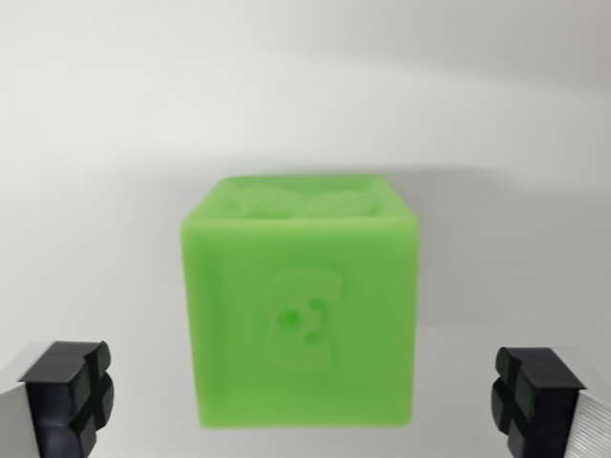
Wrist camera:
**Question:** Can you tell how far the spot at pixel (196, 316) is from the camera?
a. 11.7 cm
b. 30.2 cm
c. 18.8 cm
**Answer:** a.

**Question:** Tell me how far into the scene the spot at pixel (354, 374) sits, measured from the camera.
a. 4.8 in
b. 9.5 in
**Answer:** a.

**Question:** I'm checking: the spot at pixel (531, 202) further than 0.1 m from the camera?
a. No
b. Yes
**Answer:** b.

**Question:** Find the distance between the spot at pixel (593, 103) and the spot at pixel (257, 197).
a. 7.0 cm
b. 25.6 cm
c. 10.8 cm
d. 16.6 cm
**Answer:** c.

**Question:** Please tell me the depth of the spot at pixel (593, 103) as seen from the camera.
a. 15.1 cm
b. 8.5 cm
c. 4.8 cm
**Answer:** a.

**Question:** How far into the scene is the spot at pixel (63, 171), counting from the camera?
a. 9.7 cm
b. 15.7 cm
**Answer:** b.

